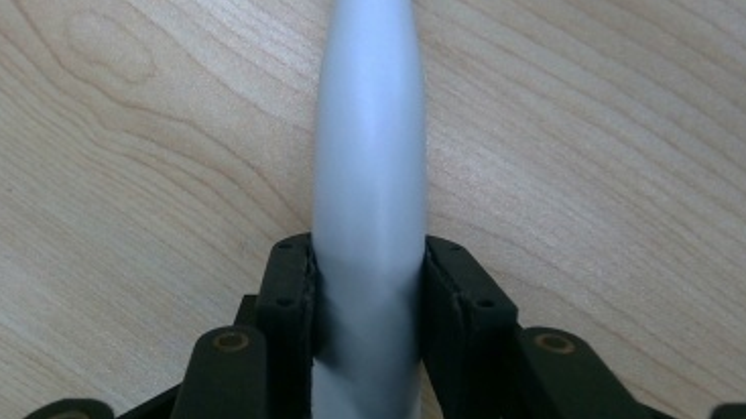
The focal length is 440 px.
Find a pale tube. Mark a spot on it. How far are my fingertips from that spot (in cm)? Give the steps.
Where the fingertips would meet: pixel (361, 275), depth ≈ 11.2 cm
Pale tube: pixel (370, 133), depth ≈ 8.0 cm
Ahead = object depth - fingertip depth = 8.0 - 11.2 = -3.2 cm
Right of the fingertips ≈ -0.1 cm
Down from the fingertips ≈ -2.8 cm
Total distance = √(ahead² + right² + down²) = √((-3.2)² + (-0.1)² + (-2.8)²) = 4.3 cm
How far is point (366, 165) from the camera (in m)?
0.08
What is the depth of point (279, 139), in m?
0.11
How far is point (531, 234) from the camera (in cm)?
10.8
